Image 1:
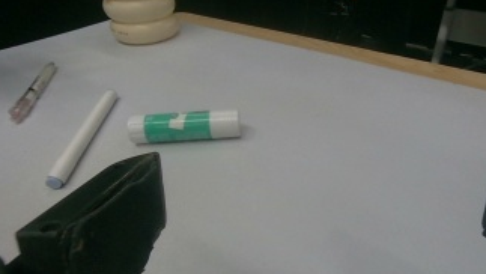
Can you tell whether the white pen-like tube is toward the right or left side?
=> Left
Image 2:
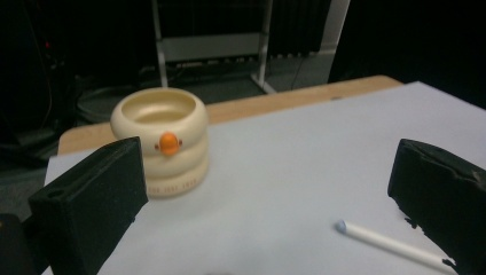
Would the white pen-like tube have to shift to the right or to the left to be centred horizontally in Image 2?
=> Left
